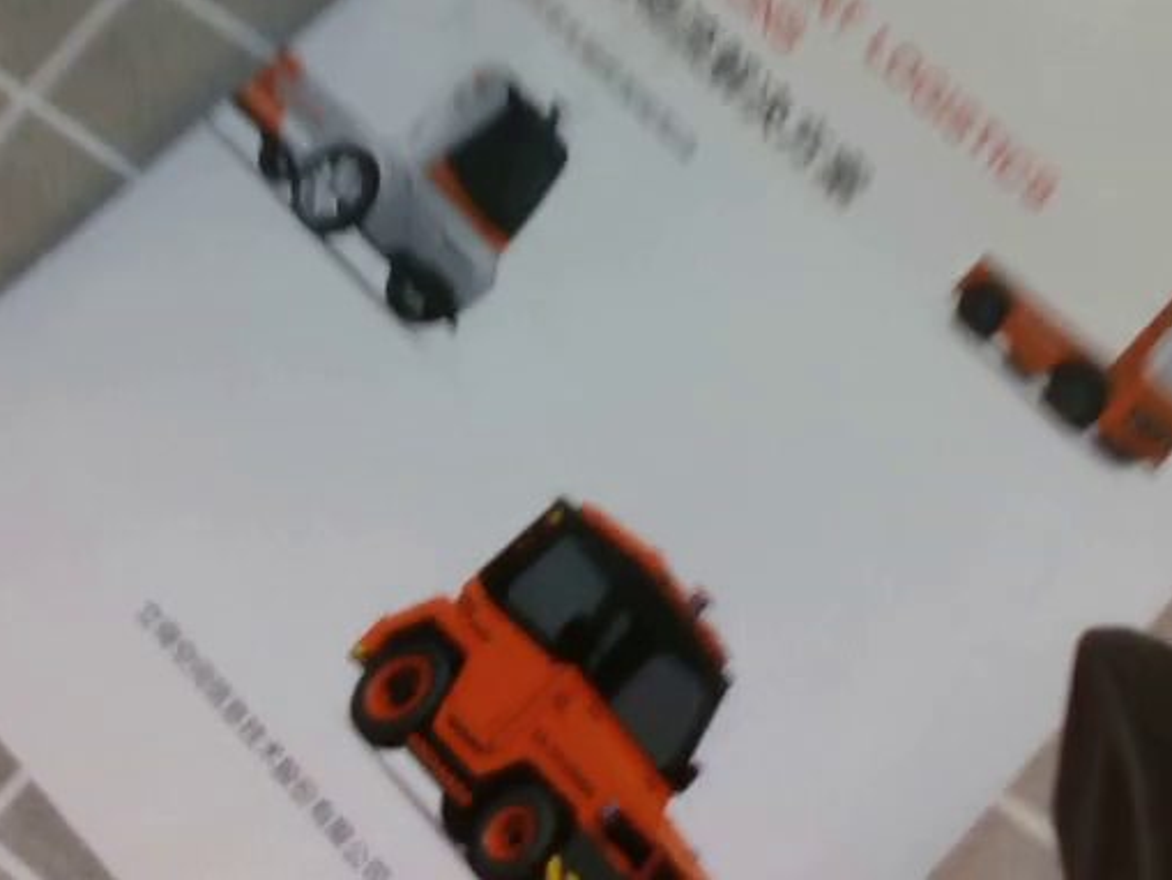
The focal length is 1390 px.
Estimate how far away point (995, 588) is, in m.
0.277
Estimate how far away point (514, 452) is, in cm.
28.2
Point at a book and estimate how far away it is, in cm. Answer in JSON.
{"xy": [712, 374], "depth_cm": 28.8}
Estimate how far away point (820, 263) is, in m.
0.295
